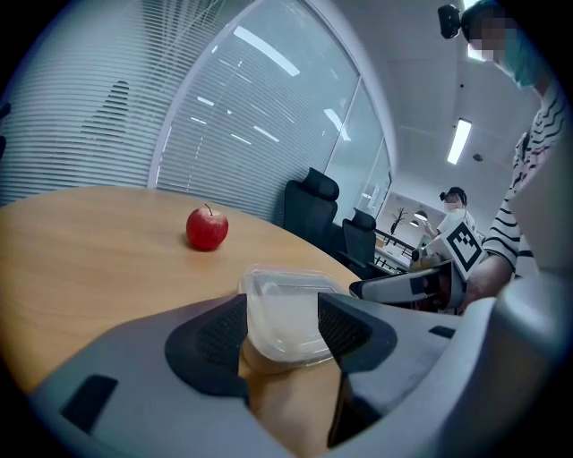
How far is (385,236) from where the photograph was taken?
343.2cm

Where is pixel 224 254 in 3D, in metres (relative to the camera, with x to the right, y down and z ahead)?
(-0.129, 0.053, 0.263)

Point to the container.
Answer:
[284,299]

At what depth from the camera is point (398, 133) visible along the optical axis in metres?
2.155

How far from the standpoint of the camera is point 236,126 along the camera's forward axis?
0.572 metres

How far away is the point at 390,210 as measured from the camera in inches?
134.11

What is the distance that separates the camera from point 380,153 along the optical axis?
1.829 m

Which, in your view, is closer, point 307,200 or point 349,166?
point 307,200

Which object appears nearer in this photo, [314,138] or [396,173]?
[314,138]

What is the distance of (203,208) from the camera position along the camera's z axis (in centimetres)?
23.7

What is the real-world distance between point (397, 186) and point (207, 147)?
4.535 m

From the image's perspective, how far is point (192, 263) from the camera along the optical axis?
0.198 m

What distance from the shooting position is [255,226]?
1.734ft

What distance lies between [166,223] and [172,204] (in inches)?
6.90

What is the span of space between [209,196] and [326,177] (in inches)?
32.79

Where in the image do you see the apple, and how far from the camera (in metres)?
(206, 229), 0.224 metres

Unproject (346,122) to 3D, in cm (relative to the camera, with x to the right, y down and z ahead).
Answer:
(56.3, -102.1, 102.6)

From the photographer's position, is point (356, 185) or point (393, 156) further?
point (393, 156)

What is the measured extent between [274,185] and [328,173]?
0.598 metres
